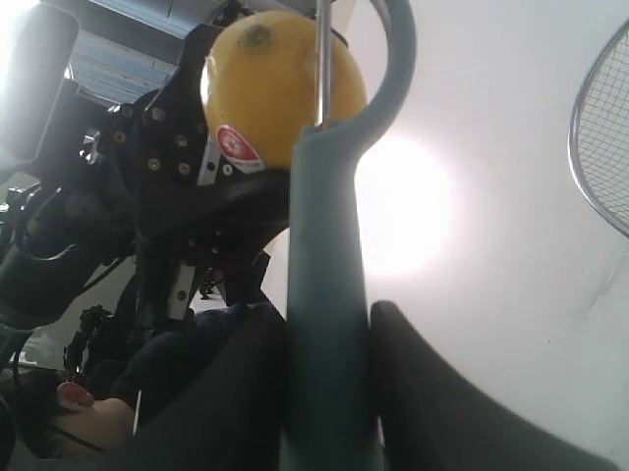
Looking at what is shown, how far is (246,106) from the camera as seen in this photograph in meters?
0.153

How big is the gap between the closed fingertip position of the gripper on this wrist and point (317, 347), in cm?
2.1

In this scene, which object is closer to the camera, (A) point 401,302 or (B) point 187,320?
(B) point 187,320

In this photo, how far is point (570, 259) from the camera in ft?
1.370

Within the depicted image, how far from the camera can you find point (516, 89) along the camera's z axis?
54.4 cm

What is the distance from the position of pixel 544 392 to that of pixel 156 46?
12.987ft

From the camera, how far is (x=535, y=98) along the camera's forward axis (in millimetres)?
515

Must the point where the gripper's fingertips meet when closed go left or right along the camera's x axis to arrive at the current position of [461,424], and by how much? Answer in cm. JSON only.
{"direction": "right", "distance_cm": 1.9}

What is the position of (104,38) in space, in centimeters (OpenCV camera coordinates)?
(-159.1, -134.1, 371.8)

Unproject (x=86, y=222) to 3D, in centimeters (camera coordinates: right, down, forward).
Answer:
(-13.4, 0.4, 28.8)

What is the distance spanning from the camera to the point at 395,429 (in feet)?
0.268

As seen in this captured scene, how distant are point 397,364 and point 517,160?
0.475 metres

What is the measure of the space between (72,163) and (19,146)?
38 mm

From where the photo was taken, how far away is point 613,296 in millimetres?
374

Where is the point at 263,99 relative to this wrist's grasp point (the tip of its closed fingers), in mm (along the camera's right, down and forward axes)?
(-17, -70, 33)

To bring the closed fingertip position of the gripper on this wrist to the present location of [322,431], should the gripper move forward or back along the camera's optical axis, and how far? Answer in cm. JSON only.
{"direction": "back", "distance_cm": 2.7}

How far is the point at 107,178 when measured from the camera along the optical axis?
0.820 feet

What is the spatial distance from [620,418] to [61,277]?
0.400m

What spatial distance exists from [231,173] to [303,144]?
103 millimetres

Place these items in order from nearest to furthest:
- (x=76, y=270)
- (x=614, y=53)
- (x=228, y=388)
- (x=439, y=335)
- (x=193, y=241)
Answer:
(x=228, y=388), (x=193, y=241), (x=76, y=270), (x=614, y=53), (x=439, y=335)

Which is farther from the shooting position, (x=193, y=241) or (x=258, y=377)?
(x=193, y=241)

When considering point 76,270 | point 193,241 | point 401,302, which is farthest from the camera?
point 401,302

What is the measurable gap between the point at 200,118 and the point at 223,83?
73 mm

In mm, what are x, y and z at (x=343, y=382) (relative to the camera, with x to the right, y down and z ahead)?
(6, 34, 97)

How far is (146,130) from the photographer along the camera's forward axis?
0.714ft

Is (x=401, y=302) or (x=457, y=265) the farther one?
(x=401, y=302)

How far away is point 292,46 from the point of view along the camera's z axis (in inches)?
6.23
